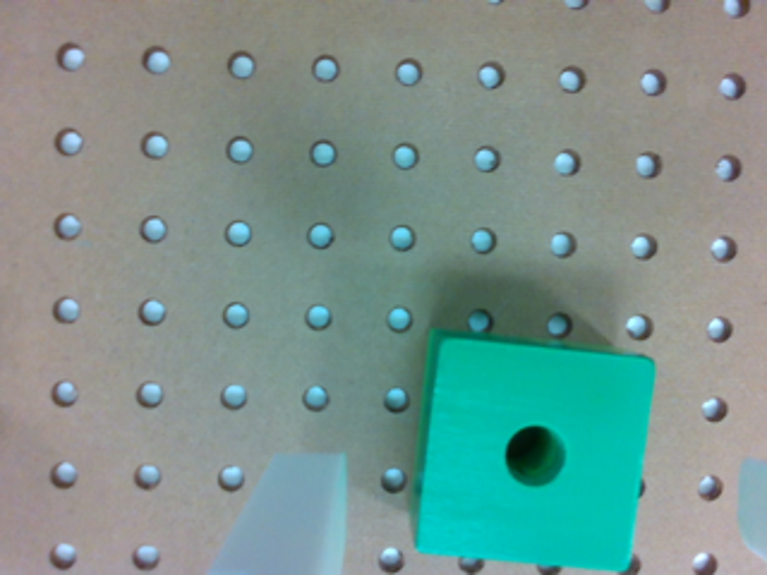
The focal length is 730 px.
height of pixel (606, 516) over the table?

Measured up from the table, pixel (606, 516) is at 0.031 meters.

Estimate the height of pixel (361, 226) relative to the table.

Pixel (361, 226) is 0.000 meters above the table.

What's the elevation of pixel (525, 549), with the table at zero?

Relative to the table, the height of pixel (525, 549) is 0.030 meters.

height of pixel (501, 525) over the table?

Pixel (501, 525) is 0.030 meters above the table.

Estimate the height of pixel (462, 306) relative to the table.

Pixel (462, 306) is 0.000 meters above the table.

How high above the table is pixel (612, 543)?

Relative to the table, the height of pixel (612, 543) is 0.030 meters.

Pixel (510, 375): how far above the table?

Pixel (510, 375) is 0.031 meters above the table.

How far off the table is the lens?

The camera is 0.228 meters above the table.

